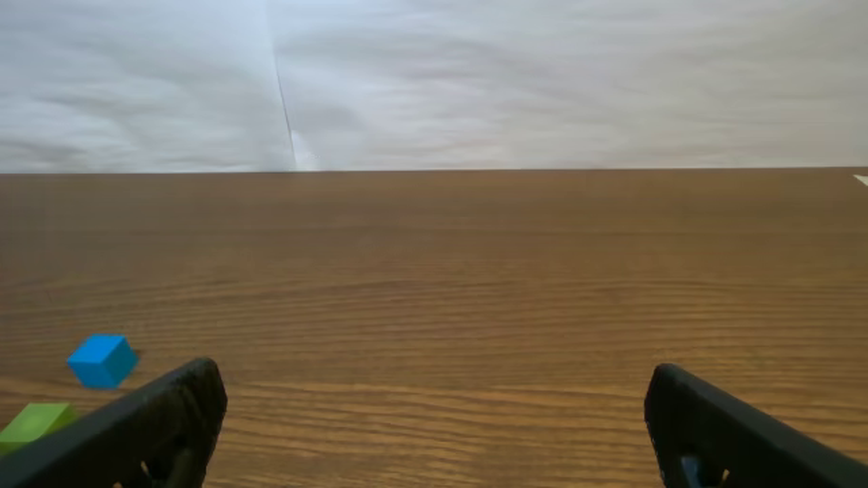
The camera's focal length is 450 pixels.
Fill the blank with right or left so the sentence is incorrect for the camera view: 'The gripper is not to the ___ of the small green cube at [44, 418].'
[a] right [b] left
[a]
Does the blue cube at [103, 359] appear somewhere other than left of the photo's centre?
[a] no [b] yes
[a]
